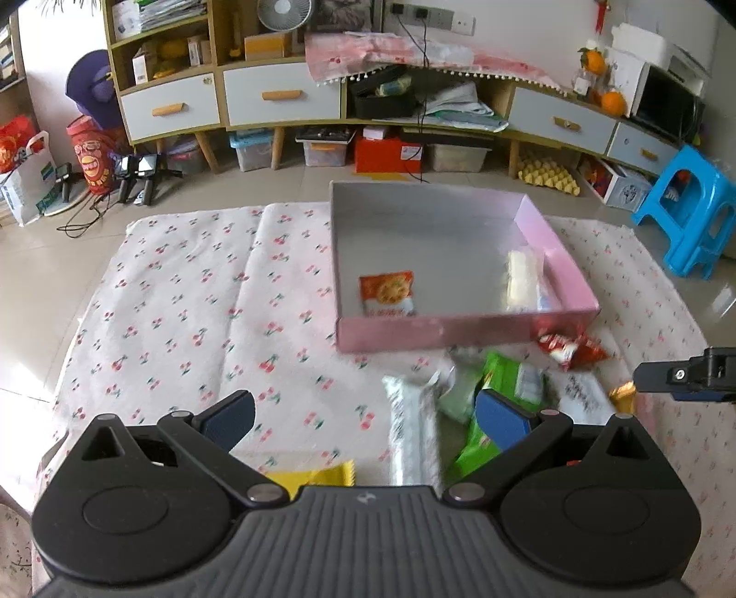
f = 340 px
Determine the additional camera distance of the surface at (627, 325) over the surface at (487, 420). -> 19.9 cm.
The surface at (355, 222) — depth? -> 38.6 cm.
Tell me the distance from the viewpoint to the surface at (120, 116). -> 83.3 cm.
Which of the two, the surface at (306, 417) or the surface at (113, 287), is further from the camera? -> The surface at (113, 287).
